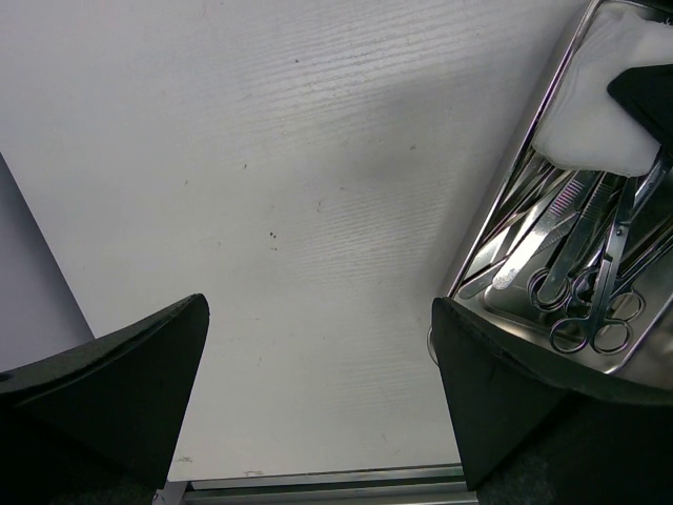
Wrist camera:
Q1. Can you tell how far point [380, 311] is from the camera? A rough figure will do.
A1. 12 in

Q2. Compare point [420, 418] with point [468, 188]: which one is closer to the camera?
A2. Point [468, 188]

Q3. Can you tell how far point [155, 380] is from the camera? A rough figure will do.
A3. 4 in

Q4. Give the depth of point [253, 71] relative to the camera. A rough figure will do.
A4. 10 in

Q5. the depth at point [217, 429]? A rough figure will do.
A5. 15 in

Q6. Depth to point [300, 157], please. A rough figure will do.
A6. 11 in

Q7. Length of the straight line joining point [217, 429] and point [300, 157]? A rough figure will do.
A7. 10 in

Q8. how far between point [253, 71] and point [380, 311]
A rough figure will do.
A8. 7 in

